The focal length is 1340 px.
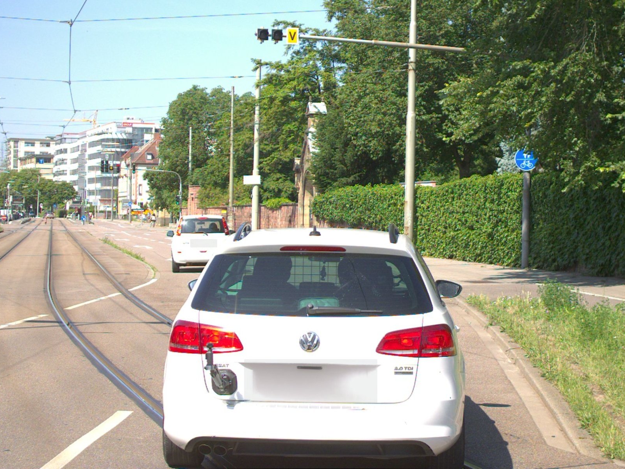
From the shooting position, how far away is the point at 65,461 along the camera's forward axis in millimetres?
8508

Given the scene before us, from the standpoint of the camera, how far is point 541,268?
3406 cm

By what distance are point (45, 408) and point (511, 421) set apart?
12.2 feet

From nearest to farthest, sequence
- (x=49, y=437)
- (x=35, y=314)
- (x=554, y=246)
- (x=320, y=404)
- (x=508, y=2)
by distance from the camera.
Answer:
(x=320, y=404) < (x=49, y=437) < (x=35, y=314) < (x=508, y=2) < (x=554, y=246)

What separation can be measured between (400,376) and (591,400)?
4.52 metres

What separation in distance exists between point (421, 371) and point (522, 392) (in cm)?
568

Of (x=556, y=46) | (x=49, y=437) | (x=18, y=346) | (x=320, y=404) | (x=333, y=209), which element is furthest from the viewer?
(x=333, y=209)

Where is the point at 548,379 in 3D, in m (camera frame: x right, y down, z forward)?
(2.23, 1.36, 12.66)

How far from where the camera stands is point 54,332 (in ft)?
58.1

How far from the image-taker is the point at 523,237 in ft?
116

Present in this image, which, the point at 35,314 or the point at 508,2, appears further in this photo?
the point at 508,2

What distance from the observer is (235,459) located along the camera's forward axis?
6.53 metres

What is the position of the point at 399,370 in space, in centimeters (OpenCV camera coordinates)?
(43, 67, 663)

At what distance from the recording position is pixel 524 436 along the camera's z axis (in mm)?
9736

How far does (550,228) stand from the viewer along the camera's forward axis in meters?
33.5

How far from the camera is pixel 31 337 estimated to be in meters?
16.9

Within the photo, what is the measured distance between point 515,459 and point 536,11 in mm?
16813

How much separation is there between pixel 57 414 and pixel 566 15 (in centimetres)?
1816

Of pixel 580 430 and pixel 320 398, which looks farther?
pixel 580 430

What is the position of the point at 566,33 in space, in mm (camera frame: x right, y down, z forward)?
(5123, -4012, 26931)

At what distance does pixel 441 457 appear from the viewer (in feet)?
21.6

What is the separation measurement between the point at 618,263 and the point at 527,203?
6139 mm

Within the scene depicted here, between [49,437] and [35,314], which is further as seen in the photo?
[35,314]
